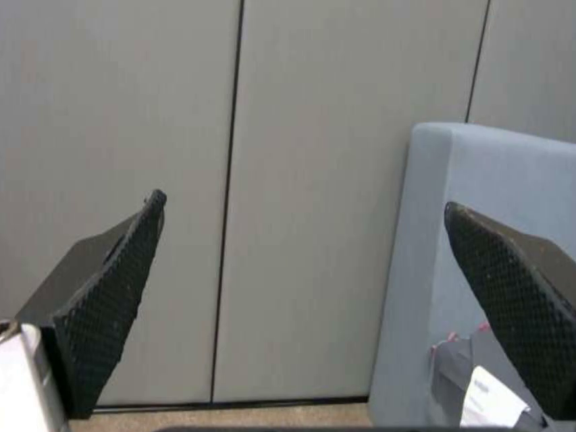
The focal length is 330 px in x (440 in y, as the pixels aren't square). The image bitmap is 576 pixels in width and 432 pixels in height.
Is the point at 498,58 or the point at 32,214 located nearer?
the point at 32,214

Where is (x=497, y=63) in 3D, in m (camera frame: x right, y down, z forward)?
(0.472, -0.258, 0.748)

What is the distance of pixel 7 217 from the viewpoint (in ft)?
1.895

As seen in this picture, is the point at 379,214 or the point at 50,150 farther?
the point at 379,214

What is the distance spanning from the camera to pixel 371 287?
77.6cm

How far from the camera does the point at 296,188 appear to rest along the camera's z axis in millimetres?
696

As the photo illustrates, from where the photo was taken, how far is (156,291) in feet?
2.205

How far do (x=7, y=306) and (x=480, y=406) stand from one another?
0.815 metres

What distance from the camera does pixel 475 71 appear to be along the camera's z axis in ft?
2.424

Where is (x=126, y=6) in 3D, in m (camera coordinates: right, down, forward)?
(-0.284, -0.276, 0.566)

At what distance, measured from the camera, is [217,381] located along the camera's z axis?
0.742m

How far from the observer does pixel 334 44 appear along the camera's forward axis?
660 millimetres

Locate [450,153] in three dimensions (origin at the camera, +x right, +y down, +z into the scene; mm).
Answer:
(286, -83, 587)

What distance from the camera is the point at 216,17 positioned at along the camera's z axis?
1.985 ft

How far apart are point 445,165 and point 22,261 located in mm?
791

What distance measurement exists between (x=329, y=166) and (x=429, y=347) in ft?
1.078

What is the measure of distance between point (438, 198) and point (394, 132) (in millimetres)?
164

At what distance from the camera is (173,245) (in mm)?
662

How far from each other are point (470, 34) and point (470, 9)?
3.7 cm

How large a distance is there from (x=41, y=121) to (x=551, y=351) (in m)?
0.712

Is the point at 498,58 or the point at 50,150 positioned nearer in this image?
the point at 50,150
